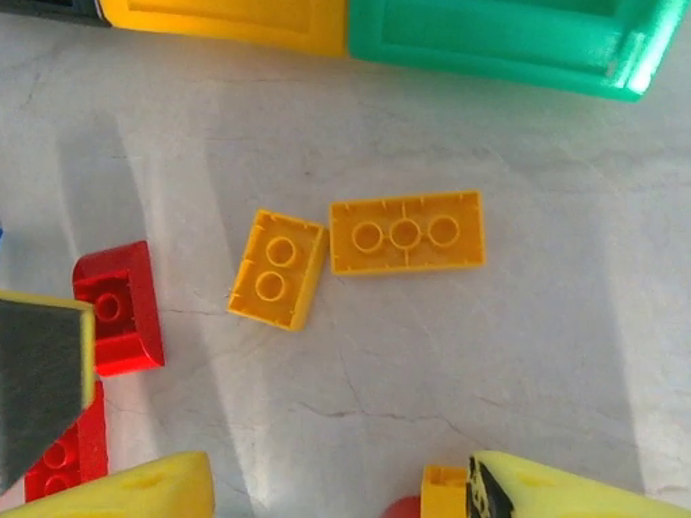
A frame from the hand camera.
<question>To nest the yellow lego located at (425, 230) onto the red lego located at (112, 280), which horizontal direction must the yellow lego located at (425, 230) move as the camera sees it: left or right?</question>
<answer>Left.</answer>
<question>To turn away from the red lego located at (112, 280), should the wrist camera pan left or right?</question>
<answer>Right.</answer>
